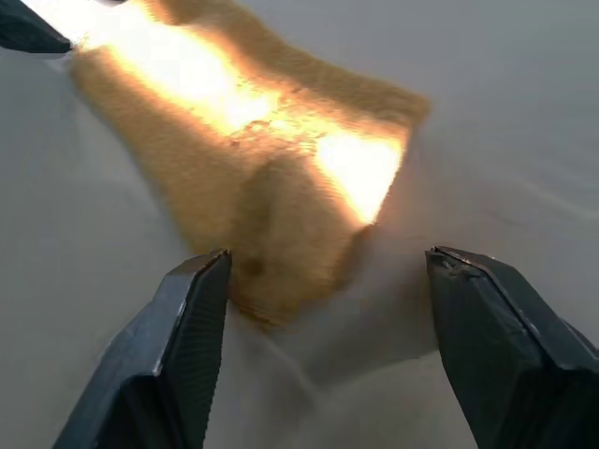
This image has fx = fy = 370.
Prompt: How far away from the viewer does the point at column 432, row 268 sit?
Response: 95 mm.

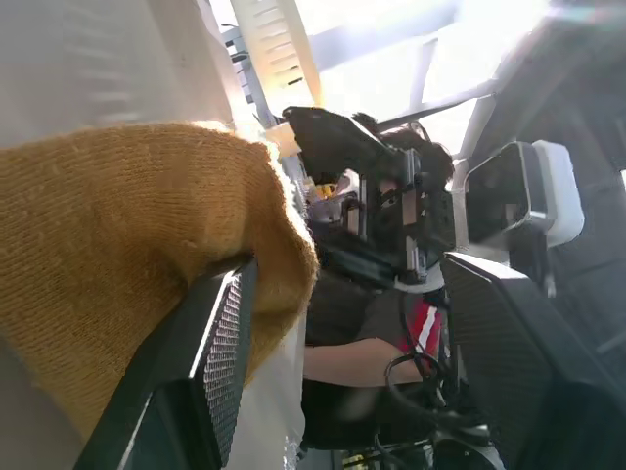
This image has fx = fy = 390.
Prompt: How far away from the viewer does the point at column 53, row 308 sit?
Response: 77 mm.

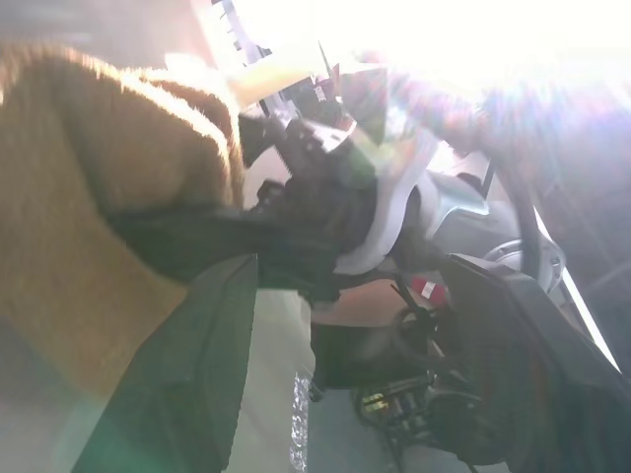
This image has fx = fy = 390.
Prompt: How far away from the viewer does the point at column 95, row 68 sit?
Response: 89 mm.

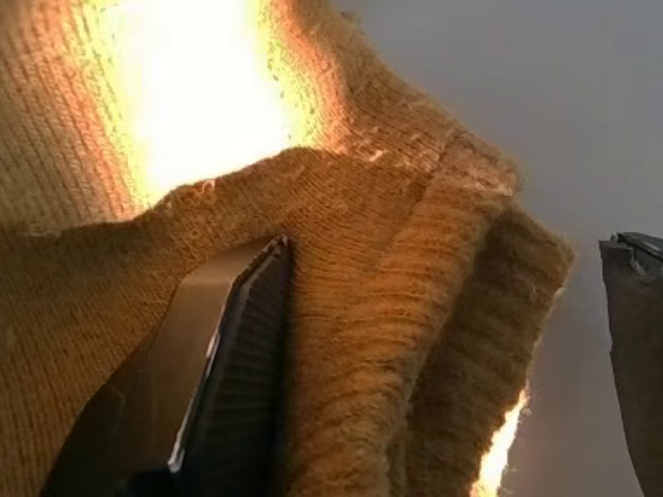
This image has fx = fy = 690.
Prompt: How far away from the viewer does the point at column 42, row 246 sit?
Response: 94 mm.

